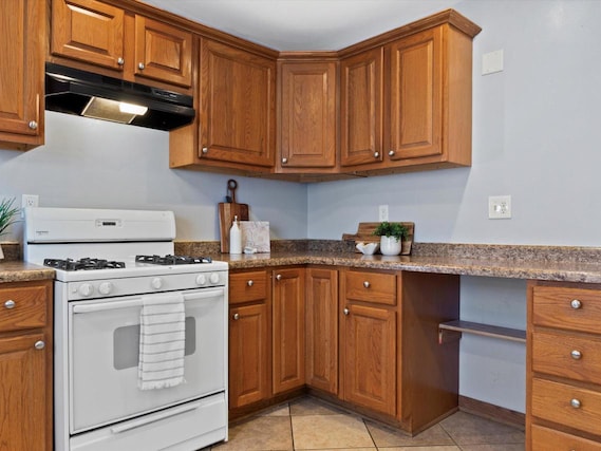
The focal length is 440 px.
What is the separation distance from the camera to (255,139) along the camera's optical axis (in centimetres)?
275

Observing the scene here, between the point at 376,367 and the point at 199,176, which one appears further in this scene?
the point at 199,176

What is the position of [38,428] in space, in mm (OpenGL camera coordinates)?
(-975, -755, -1657)

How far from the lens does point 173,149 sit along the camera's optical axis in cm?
263

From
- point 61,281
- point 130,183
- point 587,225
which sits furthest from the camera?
point 130,183

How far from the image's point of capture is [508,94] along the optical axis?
91.1 inches

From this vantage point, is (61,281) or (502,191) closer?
(61,281)

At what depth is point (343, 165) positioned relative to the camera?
280 centimetres

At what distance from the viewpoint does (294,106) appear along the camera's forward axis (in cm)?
286

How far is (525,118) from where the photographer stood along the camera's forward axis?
2252 mm

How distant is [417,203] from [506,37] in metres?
1.01

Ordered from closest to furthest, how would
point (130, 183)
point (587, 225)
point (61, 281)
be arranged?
point (61, 281)
point (587, 225)
point (130, 183)

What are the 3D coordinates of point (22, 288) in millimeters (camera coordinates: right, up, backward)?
(-1008, -230, -1615)

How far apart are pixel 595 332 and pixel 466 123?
130 cm

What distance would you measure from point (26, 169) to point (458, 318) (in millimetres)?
2376

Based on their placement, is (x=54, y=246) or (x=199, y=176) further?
(x=199, y=176)

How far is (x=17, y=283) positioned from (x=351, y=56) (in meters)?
2.17

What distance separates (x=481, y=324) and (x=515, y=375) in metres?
0.30

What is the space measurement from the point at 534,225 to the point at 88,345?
2.11 m

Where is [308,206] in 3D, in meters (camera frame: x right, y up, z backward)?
(0.07, 0.15, -3.40)

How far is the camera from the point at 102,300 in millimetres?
1729

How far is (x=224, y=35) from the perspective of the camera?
2553 mm

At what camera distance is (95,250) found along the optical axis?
224 cm
